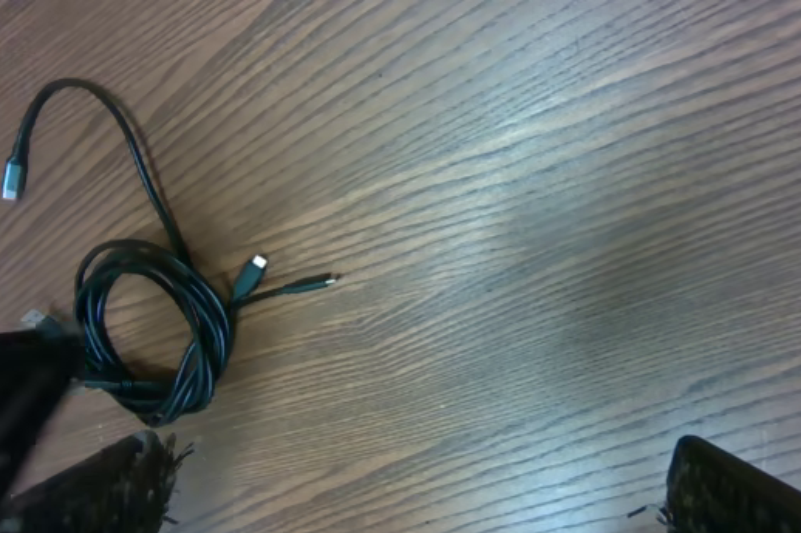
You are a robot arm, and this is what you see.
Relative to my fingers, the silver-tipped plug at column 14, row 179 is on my left.
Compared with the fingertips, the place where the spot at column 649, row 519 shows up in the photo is lower.
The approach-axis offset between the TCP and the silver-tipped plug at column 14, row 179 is 11 in.
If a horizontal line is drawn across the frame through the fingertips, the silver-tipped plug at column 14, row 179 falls above it.
